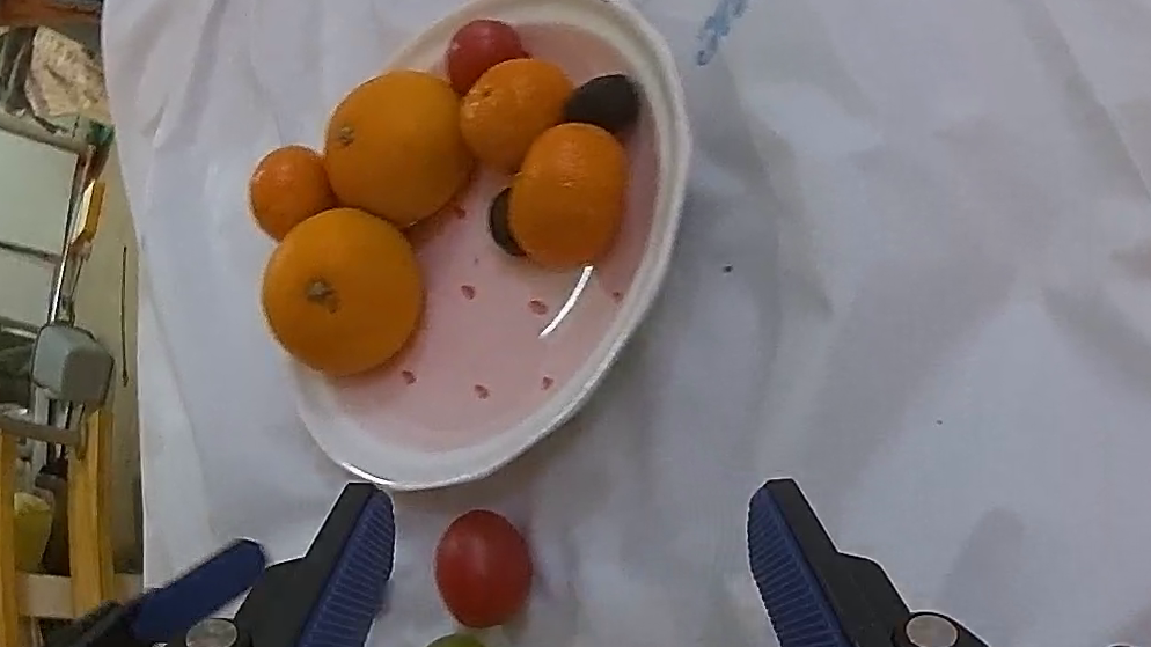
Q: In terms of actual physical length, which is longer, the biggest orange seen at (x=344, y=288) or the red tomato seen at (x=485, y=570)?
A: biggest orange
Q: In which horizontal direction must the biggest orange seen at (x=344, y=288) be translated to be centred in the frame?
A: right
Q: In the image, to move the red tomato seen at (x=485, y=570) to the white plate seen at (x=512, y=345), is the direction down or up?
A: up
